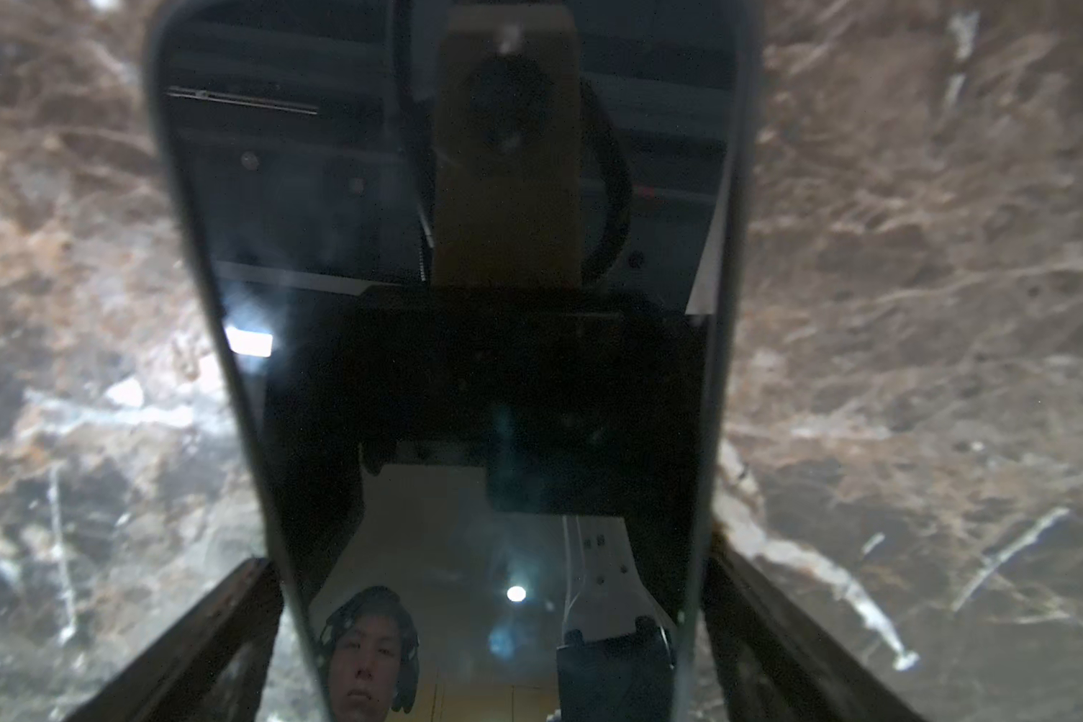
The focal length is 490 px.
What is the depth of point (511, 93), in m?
0.068
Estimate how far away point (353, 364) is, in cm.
8.0
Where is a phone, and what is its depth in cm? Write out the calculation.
Position in the image: (451, 237)
Opposite edges: (217, 345), (731, 337)
Size in the image = sqrt((731 - 217)^2 + (345 - 337)^2) = 514 px
True size: about 8.5 cm
Depth = focal length * true size / size in the image = 490 * 8.5 / 514 = 8.1 cm
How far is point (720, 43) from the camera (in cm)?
6.5
